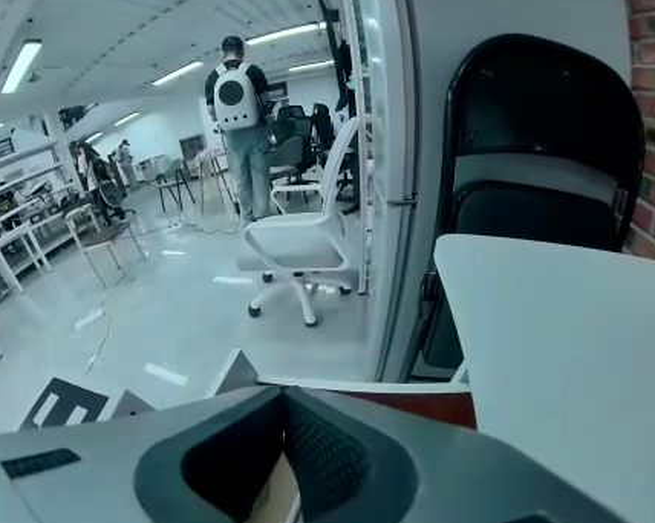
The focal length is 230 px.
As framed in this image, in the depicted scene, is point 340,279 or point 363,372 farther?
point 340,279

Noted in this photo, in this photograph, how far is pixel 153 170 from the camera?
317.2cm

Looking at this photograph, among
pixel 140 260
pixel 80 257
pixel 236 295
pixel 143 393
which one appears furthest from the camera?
pixel 80 257

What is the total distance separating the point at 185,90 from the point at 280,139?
2.514 m

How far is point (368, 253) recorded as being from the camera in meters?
1.124

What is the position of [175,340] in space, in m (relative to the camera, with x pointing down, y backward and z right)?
(0.417, -1.009, -0.791)

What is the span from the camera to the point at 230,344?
0.991 metres

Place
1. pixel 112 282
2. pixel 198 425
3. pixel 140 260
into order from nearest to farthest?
pixel 198 425, pixel 112 282, pixel 140 260

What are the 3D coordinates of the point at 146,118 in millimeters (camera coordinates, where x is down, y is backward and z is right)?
(-2687, -3030, -3154)

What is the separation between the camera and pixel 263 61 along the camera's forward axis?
124.13 inches

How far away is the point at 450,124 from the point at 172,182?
4074 mm

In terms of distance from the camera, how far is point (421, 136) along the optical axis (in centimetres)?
36.3

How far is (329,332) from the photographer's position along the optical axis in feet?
3.391

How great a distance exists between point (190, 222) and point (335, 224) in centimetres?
240.1

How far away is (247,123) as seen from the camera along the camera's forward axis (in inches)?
57.24

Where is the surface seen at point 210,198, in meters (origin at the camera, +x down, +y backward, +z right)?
(-0.981, -3.129, -1.729)

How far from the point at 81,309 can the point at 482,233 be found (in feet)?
7.816

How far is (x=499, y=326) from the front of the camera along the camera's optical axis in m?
0.115

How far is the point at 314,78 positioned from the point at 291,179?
2.255m

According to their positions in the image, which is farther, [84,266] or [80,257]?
[80,257]

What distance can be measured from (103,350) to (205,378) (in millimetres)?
774

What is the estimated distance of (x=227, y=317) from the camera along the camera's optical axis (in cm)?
114.8

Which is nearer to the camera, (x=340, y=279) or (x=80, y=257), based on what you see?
(x=340, y=279)
